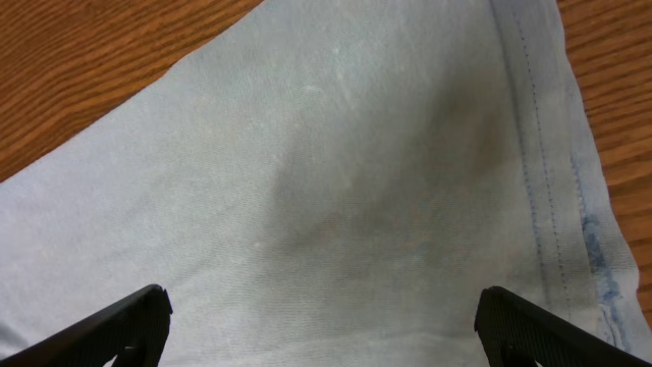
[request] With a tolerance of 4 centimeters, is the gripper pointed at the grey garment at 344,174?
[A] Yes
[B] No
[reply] [A]
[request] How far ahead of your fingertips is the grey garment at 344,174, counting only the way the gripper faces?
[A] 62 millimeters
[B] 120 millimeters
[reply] [A]
